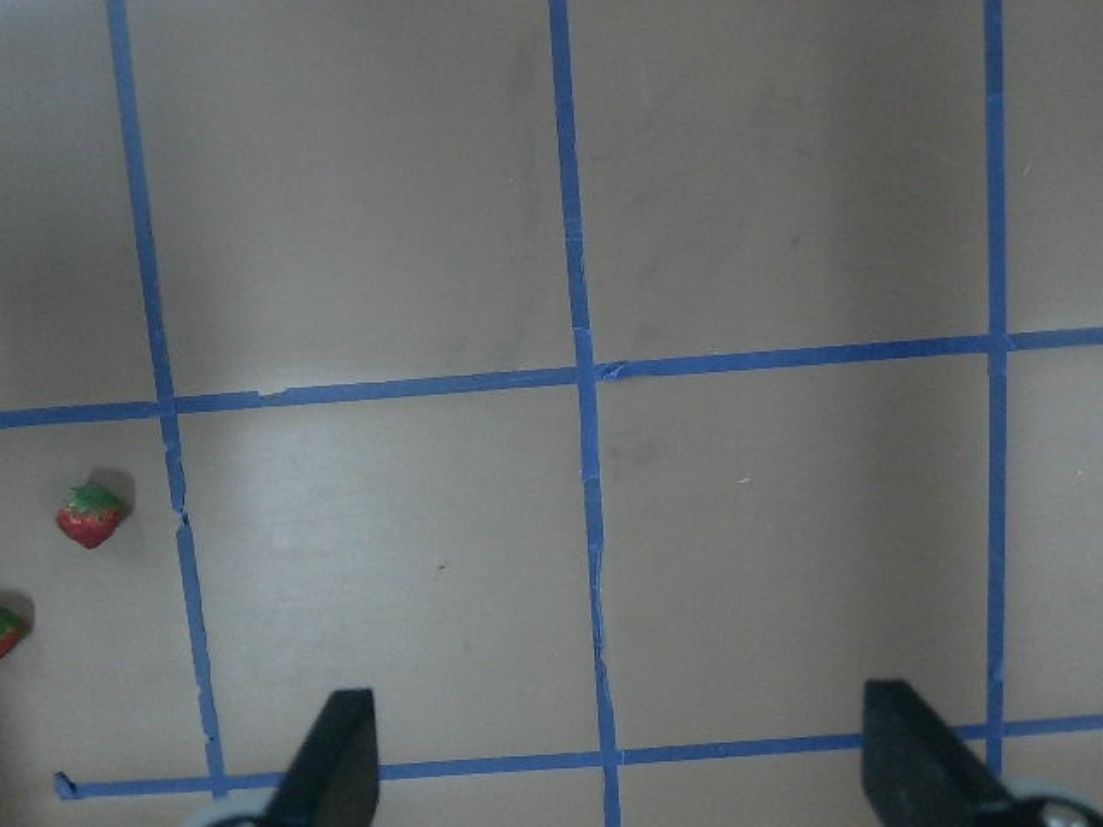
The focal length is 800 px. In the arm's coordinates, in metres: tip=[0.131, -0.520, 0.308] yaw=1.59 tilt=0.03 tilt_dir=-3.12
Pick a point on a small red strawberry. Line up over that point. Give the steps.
Small red strawberry: pixel (90, 516)
Spot straight below the gripper: (580, 477)
Error right in the image ≈ -0.274 m
Error up in the image ≈ -0.011 m
Image right, in the arm's axes = (cos(yaw), sin(yaw)) = (cos(1.59), sin(1.59)) = (-0.019, 1.000)
Image up, in the arm's axes = (-sin(yaw), cos(yaw)) = (-1.000, -0.019)
Move = error right × image right + error up × image up = -0.274 × (-0.019, 1.000) + (-0.011) × (-1.000, -0.019) = (0.016, -0.274) m
New position = tip + move = (0.131, -0.520) + (0.016, -0.274) = (0.147, -0.794) m
Distance to move = √(0.016² + (-0.274)²) = 0.274 m
Lined up before moving (within 0.02 m)? 0.274 ≥ 0.02, so no
